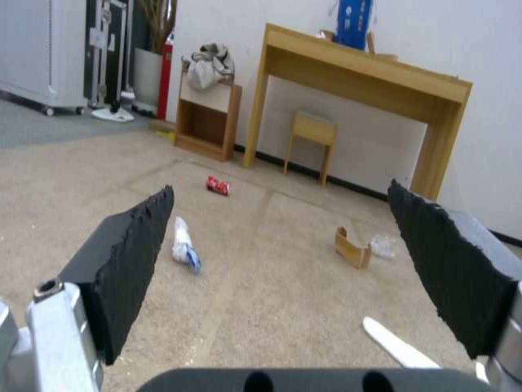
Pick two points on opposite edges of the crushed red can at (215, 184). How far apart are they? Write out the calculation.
True size: about 12.9 cm
Edge pixels: (206, 181), (229, 189)
Size in pixels = sqrt((229 - 206)^2 + (189 - 181)^2) = 24 px
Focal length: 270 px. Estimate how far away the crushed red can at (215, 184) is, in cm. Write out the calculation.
Distance from the camera = focal length * true size / size in pixels = 270 * 12.9 / 24 = 145.1 cm
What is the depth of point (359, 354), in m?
0.69
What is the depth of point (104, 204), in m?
1.00
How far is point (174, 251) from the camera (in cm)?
81.3
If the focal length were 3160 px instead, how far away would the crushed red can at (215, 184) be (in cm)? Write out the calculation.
Distance from the camera = focal length * true size / size in pixels = 3160 * 12.9 / 24 = 1698.5 cm
